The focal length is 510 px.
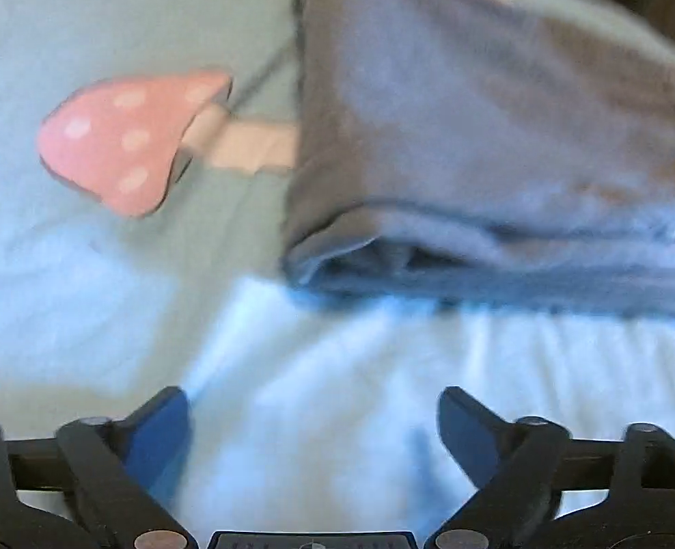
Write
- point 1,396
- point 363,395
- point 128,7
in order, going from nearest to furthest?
point 1,396, point 363,395, point 128,7

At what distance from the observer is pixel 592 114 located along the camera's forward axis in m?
0.273

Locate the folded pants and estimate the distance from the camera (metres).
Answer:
(500, 121), 0.243 metres

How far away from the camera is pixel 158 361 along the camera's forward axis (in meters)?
0.177

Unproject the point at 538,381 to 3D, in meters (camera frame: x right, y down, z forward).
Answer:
(0.091, 0.048, 0.217)

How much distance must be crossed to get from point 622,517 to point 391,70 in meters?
0.204

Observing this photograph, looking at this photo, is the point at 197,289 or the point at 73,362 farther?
the point at 197,289

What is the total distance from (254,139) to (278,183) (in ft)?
0.103

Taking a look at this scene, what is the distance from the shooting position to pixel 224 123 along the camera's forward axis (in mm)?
252

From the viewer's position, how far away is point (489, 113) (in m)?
0.246

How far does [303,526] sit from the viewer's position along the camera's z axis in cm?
15.8

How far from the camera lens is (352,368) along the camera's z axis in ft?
0.648

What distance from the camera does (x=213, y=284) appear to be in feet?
0.662

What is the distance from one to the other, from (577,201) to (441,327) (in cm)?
8.1

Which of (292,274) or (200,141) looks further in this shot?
(200,141)

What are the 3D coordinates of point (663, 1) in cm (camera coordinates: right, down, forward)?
(101.8, -83.6, 117.6)

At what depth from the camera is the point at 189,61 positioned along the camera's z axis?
27.2 cm

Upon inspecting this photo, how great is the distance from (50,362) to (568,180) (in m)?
0.225
